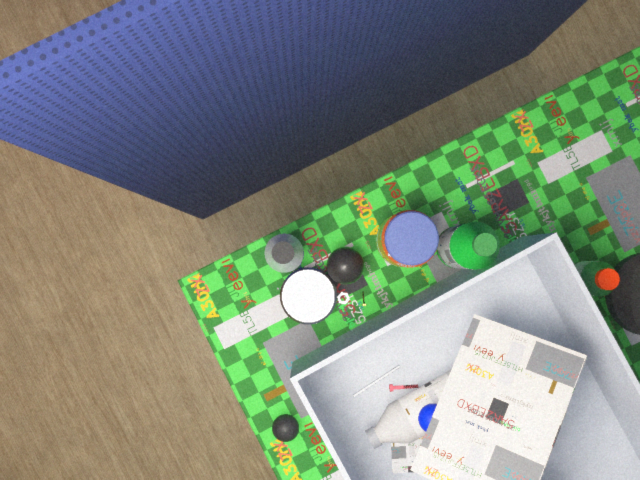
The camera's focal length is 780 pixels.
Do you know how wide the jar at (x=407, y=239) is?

9.0 centimeters

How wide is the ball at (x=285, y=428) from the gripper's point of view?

3.8 centimeters

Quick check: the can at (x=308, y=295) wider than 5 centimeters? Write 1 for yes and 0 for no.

1

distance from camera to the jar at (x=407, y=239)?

109.0 centimeters

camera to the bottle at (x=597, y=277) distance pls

110.0 centimeters

